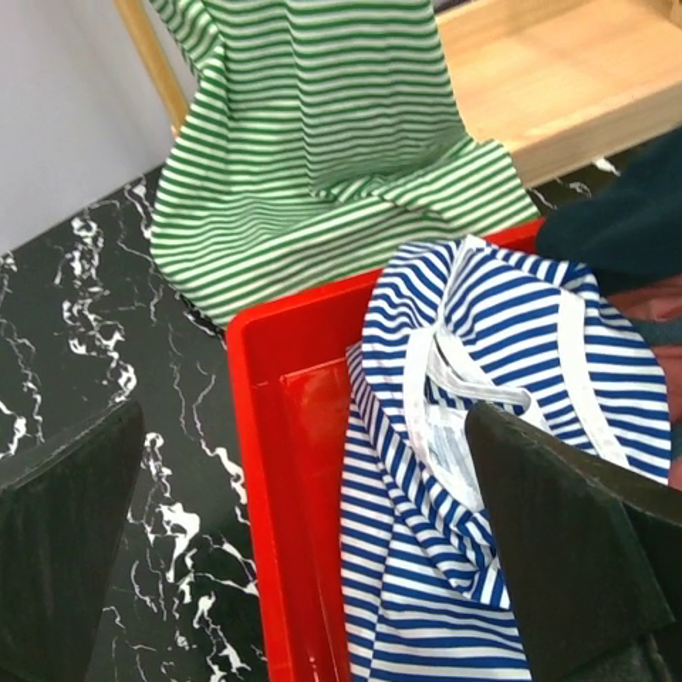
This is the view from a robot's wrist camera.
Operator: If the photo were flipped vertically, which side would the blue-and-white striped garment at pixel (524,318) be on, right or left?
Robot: right
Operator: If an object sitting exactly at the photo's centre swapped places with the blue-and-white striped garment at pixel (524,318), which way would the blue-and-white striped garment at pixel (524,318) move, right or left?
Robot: left
